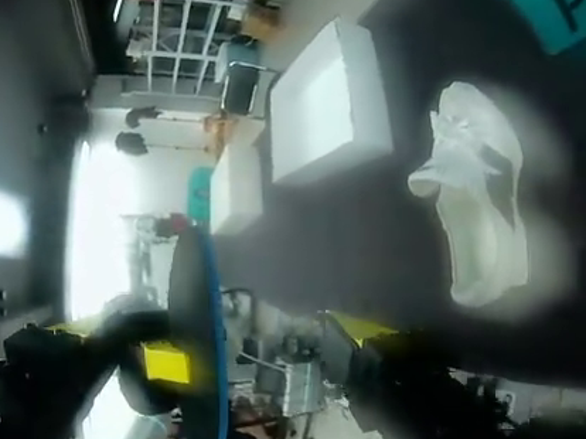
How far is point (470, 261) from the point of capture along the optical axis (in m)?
0.319

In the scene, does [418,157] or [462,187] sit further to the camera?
[418,157]

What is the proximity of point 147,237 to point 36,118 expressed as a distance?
10.936 feet

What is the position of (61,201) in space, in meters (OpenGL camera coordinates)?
(-3.498, 0.239, -3.565)

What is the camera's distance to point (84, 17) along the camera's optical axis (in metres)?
2.756

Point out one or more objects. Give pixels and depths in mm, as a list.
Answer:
- insole (200, 344): 149 mm

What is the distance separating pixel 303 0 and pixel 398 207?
268.9cm

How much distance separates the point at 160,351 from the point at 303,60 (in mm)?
678

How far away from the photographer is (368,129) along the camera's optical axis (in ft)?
1.690

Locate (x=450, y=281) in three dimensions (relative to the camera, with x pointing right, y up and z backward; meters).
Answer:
(0.252, -0.096, -0.416)

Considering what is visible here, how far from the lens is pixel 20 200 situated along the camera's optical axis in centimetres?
279.8

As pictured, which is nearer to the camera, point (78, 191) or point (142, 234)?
point (142, 234)

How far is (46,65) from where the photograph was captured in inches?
101.99

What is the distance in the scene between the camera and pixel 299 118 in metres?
0.680

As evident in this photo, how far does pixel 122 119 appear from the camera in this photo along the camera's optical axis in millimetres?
4117

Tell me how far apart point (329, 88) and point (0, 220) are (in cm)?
385.7

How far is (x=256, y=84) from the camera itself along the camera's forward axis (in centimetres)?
164.9
